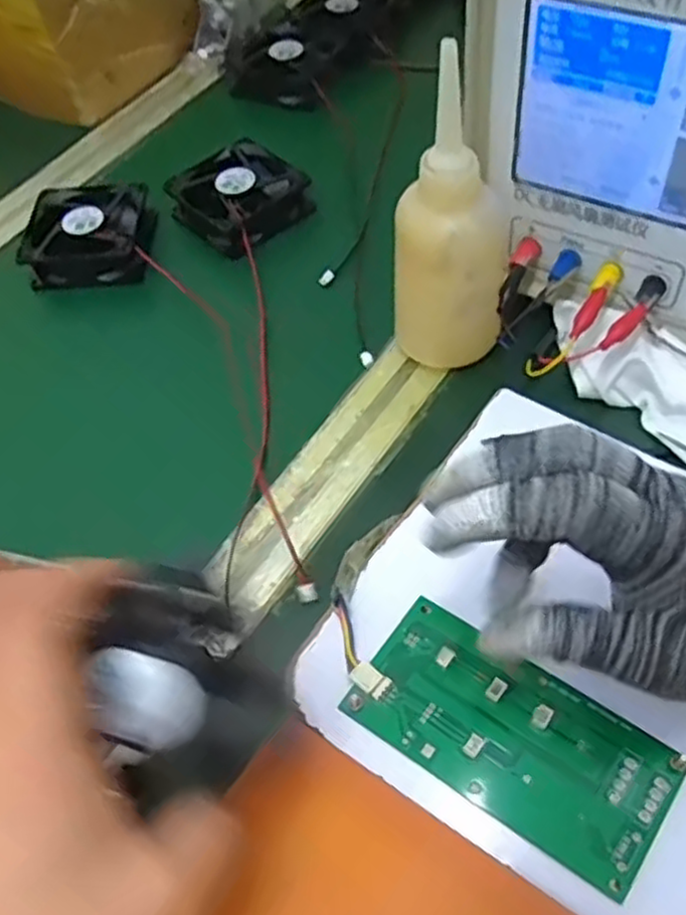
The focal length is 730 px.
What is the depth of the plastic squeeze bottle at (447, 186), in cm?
38.8
